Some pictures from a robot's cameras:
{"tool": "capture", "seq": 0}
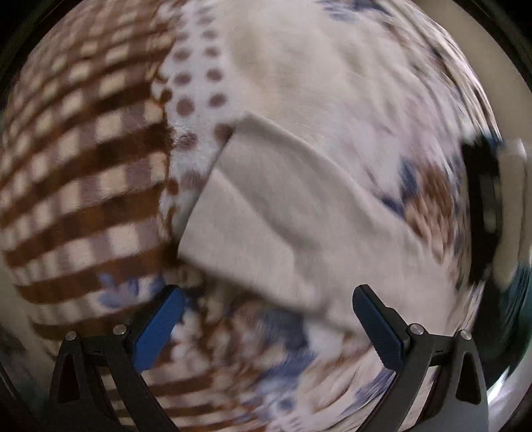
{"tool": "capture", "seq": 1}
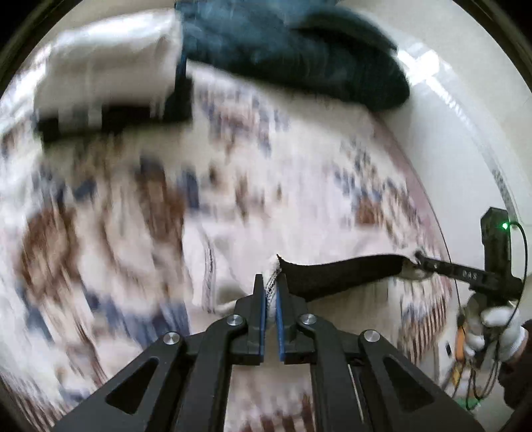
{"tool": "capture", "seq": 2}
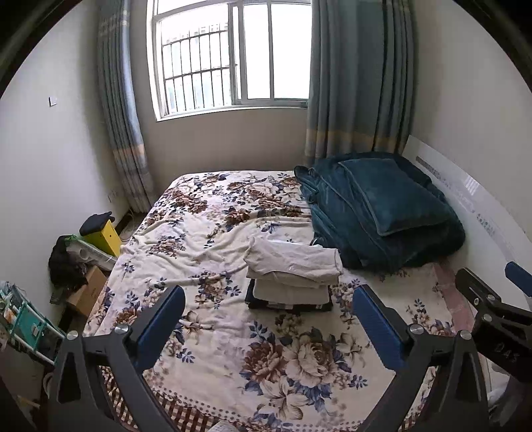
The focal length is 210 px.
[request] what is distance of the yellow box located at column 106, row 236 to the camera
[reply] around 1.279 metres
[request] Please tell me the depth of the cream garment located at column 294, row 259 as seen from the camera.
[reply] around 0.685 metres
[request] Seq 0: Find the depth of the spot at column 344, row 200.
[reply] around 0.140 metres
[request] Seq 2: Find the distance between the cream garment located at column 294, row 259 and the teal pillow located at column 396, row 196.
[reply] around 0.608 metres
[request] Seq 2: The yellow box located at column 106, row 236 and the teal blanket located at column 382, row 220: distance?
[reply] around 1.897 metres
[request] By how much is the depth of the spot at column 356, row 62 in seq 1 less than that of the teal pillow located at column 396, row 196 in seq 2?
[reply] 0.415 metres
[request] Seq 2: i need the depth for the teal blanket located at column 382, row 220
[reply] around 0.782 metres
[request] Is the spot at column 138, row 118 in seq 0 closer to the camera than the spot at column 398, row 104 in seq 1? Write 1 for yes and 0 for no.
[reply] 1
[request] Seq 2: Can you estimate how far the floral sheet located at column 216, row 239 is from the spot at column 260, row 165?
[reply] around 1.049 metres
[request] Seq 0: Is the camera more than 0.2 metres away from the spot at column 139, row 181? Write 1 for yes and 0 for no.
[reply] 0
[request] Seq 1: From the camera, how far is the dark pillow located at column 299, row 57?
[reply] around 0.363 metres
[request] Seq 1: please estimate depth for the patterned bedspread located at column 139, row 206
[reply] around 0.224 metres
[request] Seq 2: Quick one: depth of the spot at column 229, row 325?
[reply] around 0.616 metres
